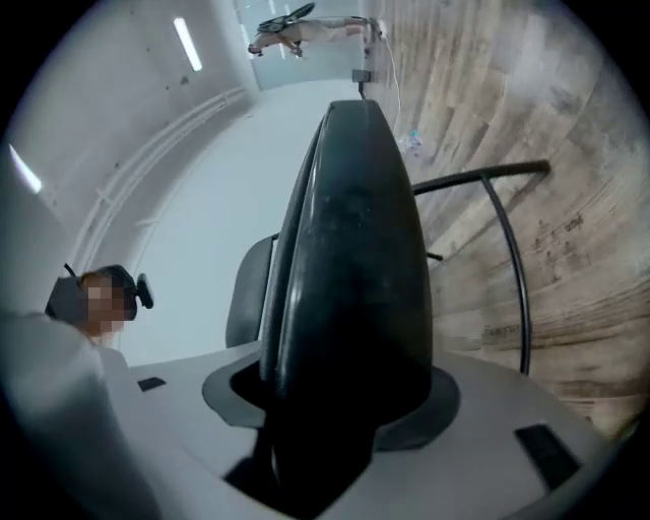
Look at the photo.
Estimate the distance from the camera to the spot at [262, 142]. Answer in a sentence. The camera is separated from the spot at [262, 142] by 51 inches.
Estimate the distance from the camera to the spot at [435, 171]. Answer in a sentence. The camera is separated from the spot at [435, 171] by 20 inches.
Estimate the distance from the camera to the spot at [256, 137]. Answer in a sentence. The camera is separated from the spot at [256, 137] by 55 inches.
Estimate the distance from the camera to the spot at [460, 290]. Answer in a sentence. The camera is separated from the spot at [460, 290] by 15 inches.
Estimate the distance from the camera to the spot at [442, 246]. Answer in a sentence. The camera is separated from the spot at [442, 246] by 20 inches.
